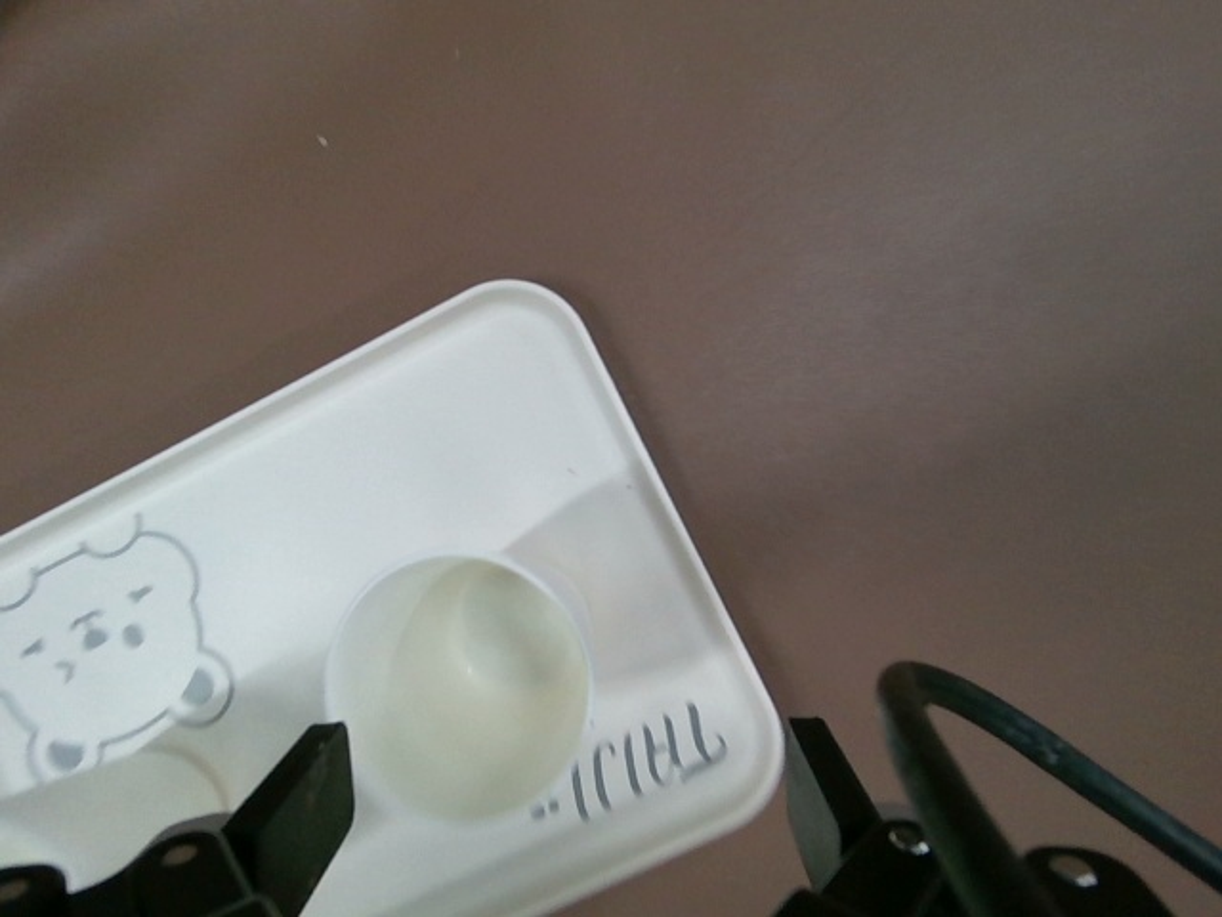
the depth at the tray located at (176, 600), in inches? Maybe 11.7 inches.
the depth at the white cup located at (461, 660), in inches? Maybe 11.3 inches.
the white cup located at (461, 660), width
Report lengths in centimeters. Best guess: 9.5 centimeters.
